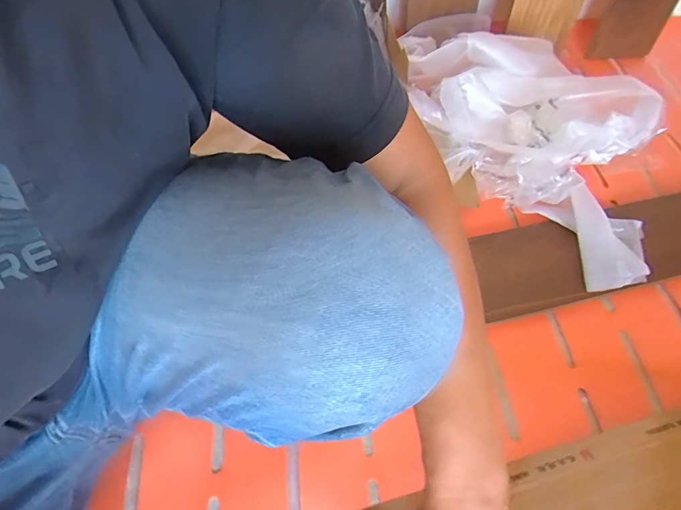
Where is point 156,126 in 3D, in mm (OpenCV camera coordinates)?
(-103, -72, 230)

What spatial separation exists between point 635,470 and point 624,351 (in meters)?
0.201

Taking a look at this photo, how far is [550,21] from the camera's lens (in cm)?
94.2

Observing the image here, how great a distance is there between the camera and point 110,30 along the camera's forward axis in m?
0.186

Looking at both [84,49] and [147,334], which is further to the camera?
[147,334]

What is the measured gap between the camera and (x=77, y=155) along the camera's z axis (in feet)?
0.676

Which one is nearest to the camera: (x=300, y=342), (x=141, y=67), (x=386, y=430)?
(x=300, y=342)

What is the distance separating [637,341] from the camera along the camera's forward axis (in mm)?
620

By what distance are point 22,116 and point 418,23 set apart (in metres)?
0.819

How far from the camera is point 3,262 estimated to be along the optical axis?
218mm

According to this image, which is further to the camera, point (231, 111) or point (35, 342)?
point (231, 111)

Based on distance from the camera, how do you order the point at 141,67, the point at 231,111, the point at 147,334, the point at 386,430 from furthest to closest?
1. the point at 386,430
2. the point at 231,111
3. the point at 147,334
4. the point at 141,67

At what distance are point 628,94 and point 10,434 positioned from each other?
33.46 inches

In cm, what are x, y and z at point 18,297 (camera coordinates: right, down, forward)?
(-17.7, 2.4, 22.6)

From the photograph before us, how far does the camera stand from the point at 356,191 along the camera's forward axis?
0.206m

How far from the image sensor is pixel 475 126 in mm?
693

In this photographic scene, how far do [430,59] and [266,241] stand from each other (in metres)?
0.771

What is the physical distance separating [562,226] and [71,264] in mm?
713

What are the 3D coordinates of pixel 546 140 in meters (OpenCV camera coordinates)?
(0.327, -0.182, 0.655)

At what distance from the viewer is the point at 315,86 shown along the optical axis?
0.843 feet

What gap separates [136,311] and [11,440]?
6.32 inches

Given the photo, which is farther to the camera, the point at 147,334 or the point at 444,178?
the point at 444,178

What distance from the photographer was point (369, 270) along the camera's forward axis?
16.7 centimetres
